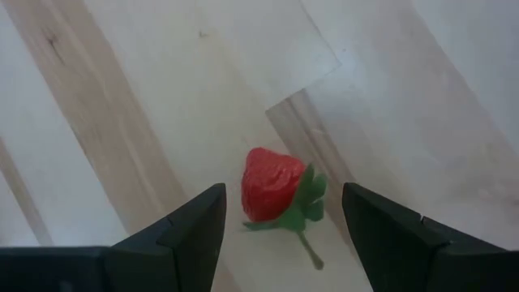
Not the length, the width: how wide is the red strawberry? Reply in plain English.
Answer:
Approximately 0.021 metres.
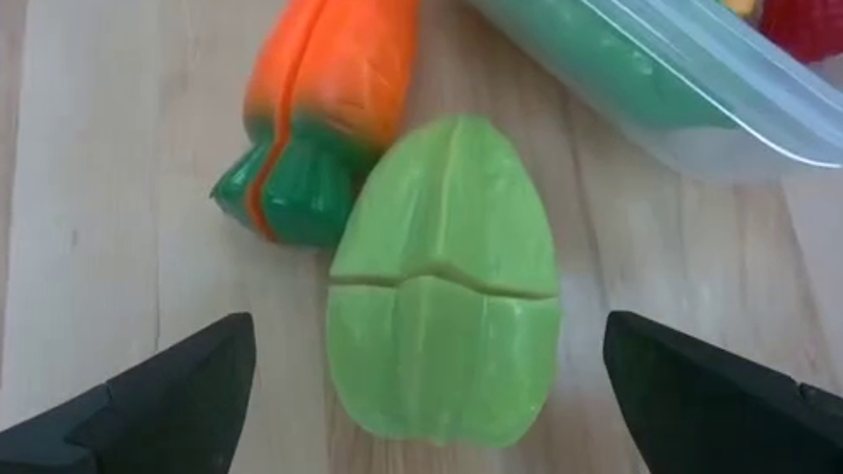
Not the length, the width: how wide is the green fruit located at (443, 305)? Reply in plain English.
Answer:
Approximately 0.048 metres.
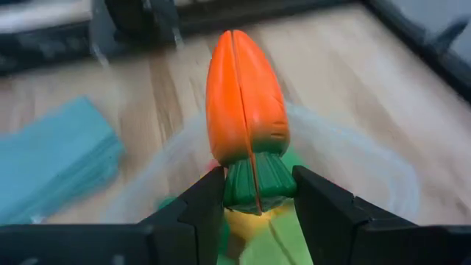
Not the length, the width: how wide is the toy carrot? Reply in plain English.
Answer:
Approximately 0.034 metres.
